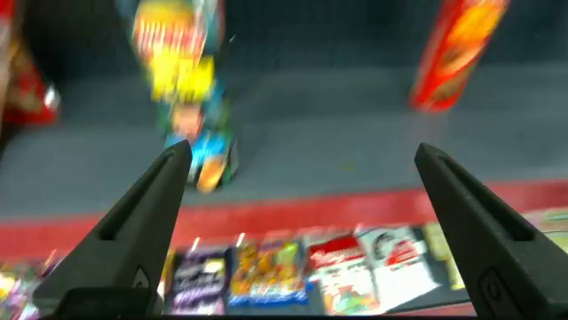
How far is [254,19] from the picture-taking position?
1.473 ft

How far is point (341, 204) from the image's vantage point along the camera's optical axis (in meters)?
0.30

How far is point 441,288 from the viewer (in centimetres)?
64.9

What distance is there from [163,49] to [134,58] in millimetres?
329

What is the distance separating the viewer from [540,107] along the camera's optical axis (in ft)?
1.46

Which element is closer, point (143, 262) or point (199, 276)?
point (143, 262)

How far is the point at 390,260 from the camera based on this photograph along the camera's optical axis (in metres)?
0.65

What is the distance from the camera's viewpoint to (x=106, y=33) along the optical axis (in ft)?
1.45

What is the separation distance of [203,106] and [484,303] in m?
0.20

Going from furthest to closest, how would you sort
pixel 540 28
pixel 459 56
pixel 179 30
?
1. pixel 540 28
2. pixel 459 56
3. pixel 179 30

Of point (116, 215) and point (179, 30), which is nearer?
point (116, 215)

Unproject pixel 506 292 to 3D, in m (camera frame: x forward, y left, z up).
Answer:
(0.075, -0.057, -0.033)

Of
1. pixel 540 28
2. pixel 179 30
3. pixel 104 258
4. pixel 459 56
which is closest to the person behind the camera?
pixel 104 258

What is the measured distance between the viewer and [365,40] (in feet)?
1.64

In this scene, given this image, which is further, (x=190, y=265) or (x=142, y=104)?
(x=190, y=265)

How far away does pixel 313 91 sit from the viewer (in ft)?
1.50

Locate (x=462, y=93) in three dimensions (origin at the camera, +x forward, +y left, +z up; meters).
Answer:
(0.467, -0.288, 0.115)

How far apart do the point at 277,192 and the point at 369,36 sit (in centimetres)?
35.2

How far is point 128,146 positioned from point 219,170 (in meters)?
0.15

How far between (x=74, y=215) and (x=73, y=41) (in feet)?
1.03

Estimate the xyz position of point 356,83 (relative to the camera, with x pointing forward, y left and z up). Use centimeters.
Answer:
(48.0, -12.0, 13.5)

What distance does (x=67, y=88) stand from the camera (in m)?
0.44

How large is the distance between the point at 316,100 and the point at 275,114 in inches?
2.83
